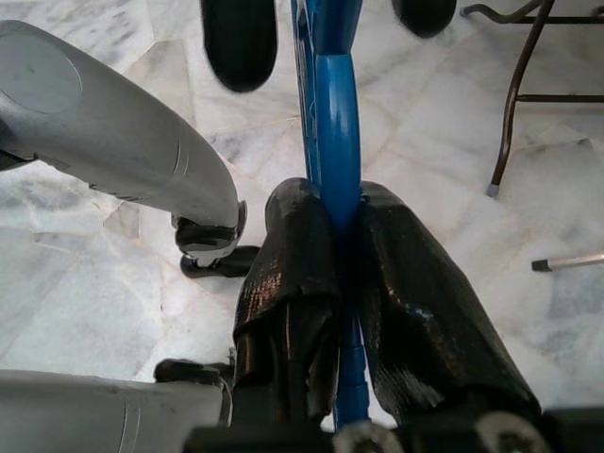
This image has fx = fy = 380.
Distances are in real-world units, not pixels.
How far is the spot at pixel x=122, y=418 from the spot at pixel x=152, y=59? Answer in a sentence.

The spot at pixel x=122, y=418 and the spot at pixel x=152, y=59 sit about 101.9 cm from each other.

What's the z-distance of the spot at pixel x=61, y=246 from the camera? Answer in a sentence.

The camera is separated from the spot at pixel x=61, y=246 by 85.2 cm.

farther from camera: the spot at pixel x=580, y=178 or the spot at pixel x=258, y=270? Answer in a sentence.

Given the spot at pixel x=580, y=178 and the spot at pixel x=258, y=270, the farther one from the lens is the spot at pixel x=580, y=178.

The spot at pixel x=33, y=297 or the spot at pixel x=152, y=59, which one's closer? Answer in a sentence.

Out of the spot at pixel x=152, y=59 and the spot at pixel x=33, y=297, closest to the camera is the spot at pixel x=33, y=297.

